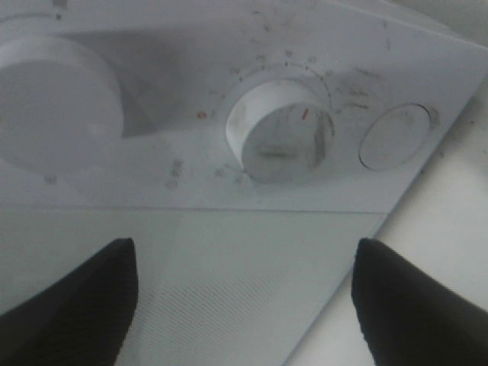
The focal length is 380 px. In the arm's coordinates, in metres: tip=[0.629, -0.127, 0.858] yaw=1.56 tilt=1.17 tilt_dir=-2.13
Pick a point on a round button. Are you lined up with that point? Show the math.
Round button: at (396, 136)
Spot straight below the gripper: (484, 253)
Offset right in the image ~ -0.008 m
Offset up in the image ~ 0.052 m
Image right, in the arm's axes = (cos(yaw), sin(yaw)) = (cos(1.56), sin(1.56)) = (0.011, 1.000)
Image up, in the arm's axes = (-sin(yaw), cos(yaw)) = (-1.000, 0.011)
Move = offset right * image right + offset up * image up = -0.008 * (0.011, 1.000) + 0.052 * (-1.000, 0.011) = (-0.052, -0.007) m
Target = tip + move = (0.629, -0.127) + (-0.052, -0.007) = (0.577, -0.134) m
Distance to move = sqrt((-0.052)**2 + (-0.007)**2) = 0.052 m
Lined up (within 0.02 m)? 0.052 >= 0.02, so no
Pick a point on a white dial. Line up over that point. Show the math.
White dial: at (280, 131)
Spot straight below the gripper: (484, 253)
Offset right in the image ~ 0.005 m, ignoring height (the point only appears left of the landing spot because of the viewpoint)
Offset up in the image ~ 0.044 m
Image right, in the arm's axes = (cos(yaw), sin(yaw)) = (cos(1.56), sin(1.56)) = (0.011, 1.000)
Image up, in the arm's axes = (-sin(yaw), cos(yaw)) = (-1.000, 0.011)
Move = offset right * image right + offset up * image up = 0.005 * (0.011, 1.000) + 0.044 * (-1.000, 0.011) = (-0.044, 0.005) m
Target = tip + move = (0.629, -0.127) + (-0.044, 0.005) = (0.585, -0.122) m
Distance to move = sqrt((-0.044)**2 + 0.005**2) = 0.044 m
Lined up before the move (within 0.02 m)? 0.044 >= 0.02, so no
